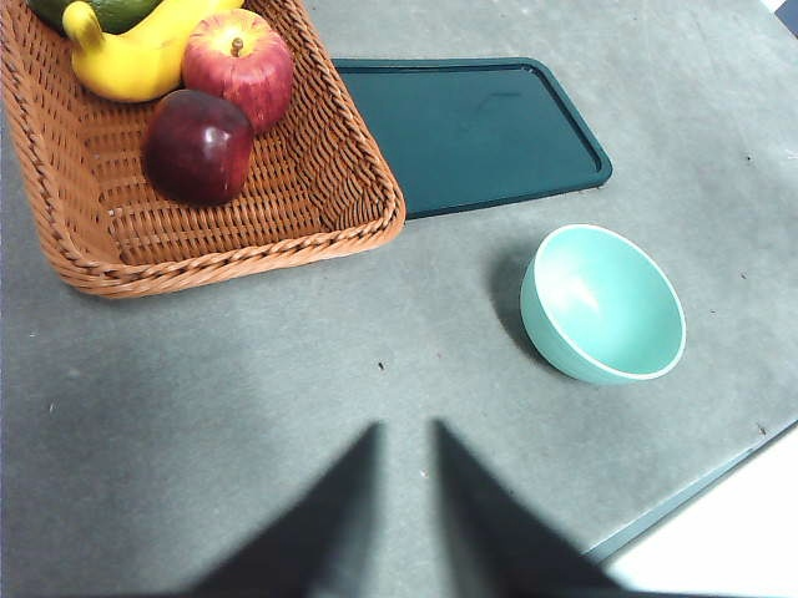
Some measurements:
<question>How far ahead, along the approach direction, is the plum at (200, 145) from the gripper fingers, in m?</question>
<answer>Something like 0.223 m.</answer>
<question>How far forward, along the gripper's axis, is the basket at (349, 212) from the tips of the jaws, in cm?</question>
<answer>Approx. 26.4 cm.</answer>
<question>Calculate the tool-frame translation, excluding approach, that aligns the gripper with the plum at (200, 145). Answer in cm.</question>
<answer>To center the plum at (200, 145) on the tool axis, the gripper moves 11.8 cm to the left and 4.1 cm up.</answer>
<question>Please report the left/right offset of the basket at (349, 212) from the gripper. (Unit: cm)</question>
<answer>Estimate: 4.0 cm to the left.</answer>
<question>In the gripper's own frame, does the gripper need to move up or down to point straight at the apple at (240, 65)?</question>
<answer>In gripper coordinates, the vertical direction toward the apple at (240, 65) is up.</answer>
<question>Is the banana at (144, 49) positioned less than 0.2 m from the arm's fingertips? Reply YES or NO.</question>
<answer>NO</answer>
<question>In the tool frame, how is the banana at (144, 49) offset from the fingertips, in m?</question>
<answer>Shift 0.160 m to the left, 0.093 m up and 0.269 m forward.</answer>
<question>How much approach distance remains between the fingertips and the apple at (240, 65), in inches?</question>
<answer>10.5 in or so.</answer>
